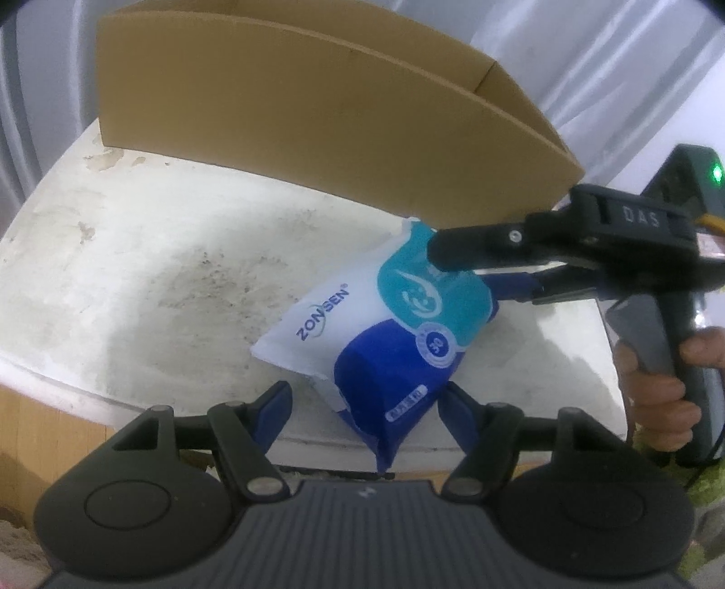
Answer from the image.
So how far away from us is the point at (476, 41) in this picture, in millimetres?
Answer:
Around 401mm.
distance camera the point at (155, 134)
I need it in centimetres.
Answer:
17.4cm, roughly.
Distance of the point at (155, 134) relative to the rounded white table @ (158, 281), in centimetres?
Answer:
Roughly 11.1cm in a straight line.
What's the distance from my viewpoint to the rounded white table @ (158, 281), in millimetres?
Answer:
Estimated at 152mm.
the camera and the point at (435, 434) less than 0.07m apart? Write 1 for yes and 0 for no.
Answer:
0
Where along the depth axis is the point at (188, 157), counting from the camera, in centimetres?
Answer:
I'd say 19.5cm.
